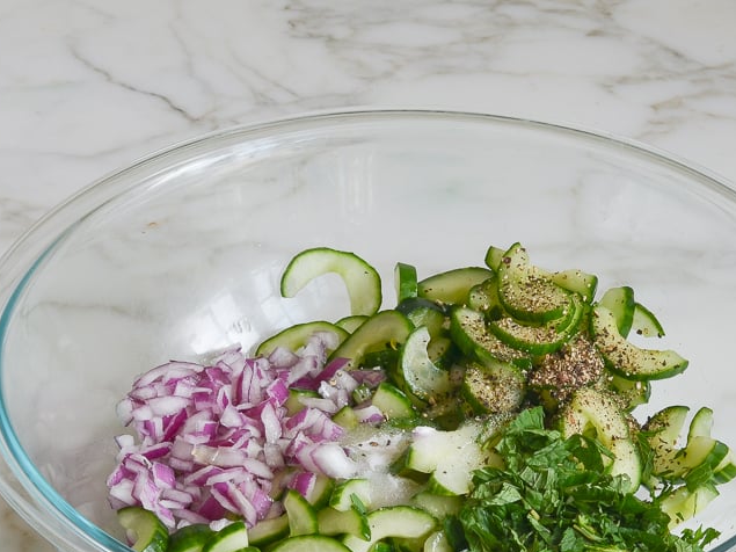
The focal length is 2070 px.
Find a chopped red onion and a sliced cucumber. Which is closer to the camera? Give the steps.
Chopped red onion: at (231, 434), depth ≈ 61.5 cm
Sliced cucumber: at (343, 268), depth ≈ 68.7 cm
Compare the depths: 61.5 < 68.7
Answer: chopped red onion
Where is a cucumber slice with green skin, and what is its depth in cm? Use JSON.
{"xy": [605, 430], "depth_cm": 61.4}
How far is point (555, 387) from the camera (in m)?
0.625
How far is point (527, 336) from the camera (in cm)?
63.1
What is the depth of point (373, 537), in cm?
58.3
